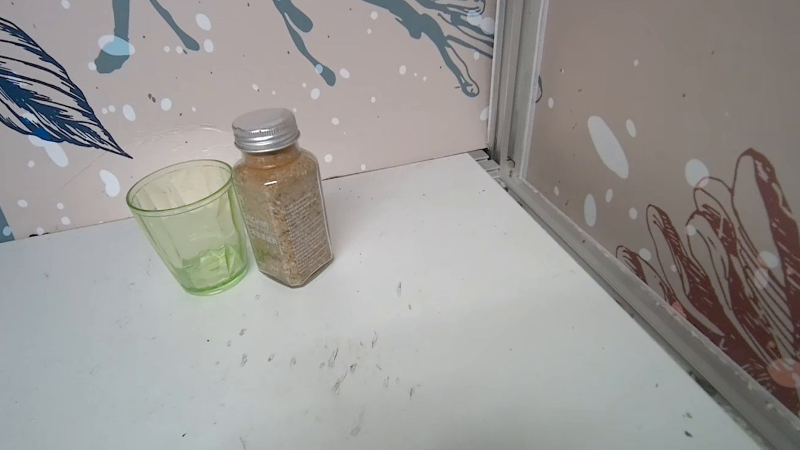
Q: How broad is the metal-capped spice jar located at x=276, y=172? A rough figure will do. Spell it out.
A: Six centimetres
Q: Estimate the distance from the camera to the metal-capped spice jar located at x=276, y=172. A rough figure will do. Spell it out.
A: Twenty-seven centimetres
